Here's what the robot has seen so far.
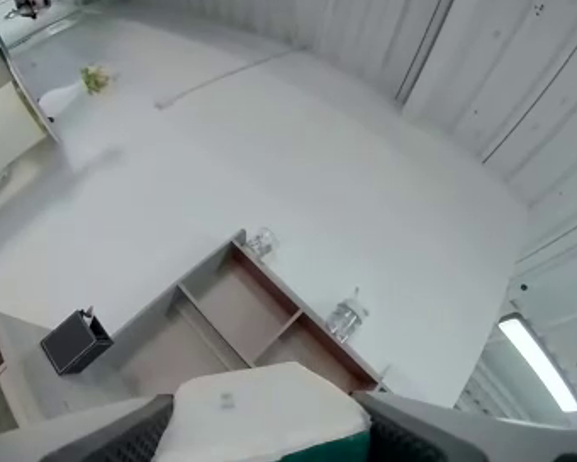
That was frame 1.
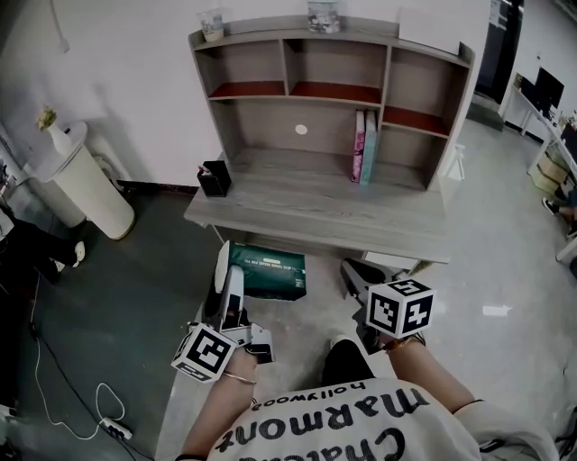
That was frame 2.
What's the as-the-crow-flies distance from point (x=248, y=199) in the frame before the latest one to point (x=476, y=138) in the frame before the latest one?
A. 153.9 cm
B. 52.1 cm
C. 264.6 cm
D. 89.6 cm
A
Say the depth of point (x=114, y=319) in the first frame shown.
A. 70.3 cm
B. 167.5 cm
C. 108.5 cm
A
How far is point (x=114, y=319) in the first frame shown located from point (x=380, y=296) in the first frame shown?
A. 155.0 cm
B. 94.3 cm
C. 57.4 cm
B
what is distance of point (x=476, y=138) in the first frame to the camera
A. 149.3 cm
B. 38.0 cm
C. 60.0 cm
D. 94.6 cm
A
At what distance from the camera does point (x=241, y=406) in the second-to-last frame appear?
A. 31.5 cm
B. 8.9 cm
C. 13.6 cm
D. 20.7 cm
B
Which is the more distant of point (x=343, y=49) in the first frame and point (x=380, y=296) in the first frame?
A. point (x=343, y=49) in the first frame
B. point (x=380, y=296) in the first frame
A
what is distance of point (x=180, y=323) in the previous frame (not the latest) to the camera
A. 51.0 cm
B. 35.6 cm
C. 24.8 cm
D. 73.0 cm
D
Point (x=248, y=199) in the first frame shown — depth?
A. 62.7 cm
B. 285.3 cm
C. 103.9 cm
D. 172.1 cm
C
